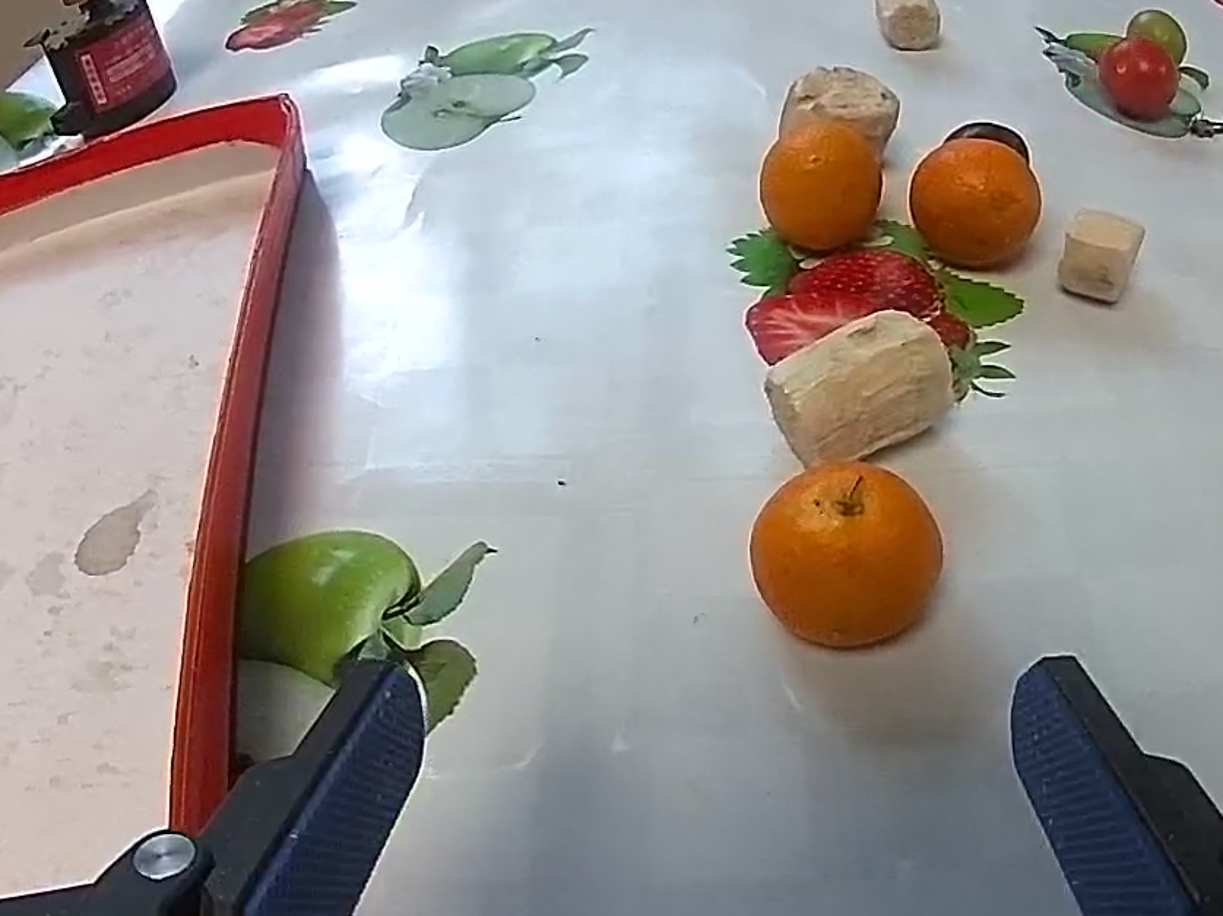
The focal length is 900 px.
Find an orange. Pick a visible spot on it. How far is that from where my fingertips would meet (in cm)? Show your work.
Where the fingertips would meet: at (713, 663), depth ≈ 13.1 cm
Orange: at (845, 541), depth ≈ 15.6 cm
Ahead = object depth − fingertip depth = 15.6 − 13.1 = 2.5 cm
Right of the fingertips ≈ 2.3 cm
Down from the fingertips ≈ -1.5 cm
Distance = √(ahead² + right² + down²) = √(2.5² + 2.3² + (-1.5)²) = 3.7 cm
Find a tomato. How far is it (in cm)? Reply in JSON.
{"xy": [1137, 73], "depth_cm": 28.6}
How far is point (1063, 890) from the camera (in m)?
0.137
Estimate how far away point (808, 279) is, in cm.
24.4
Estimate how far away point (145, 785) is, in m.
0.149
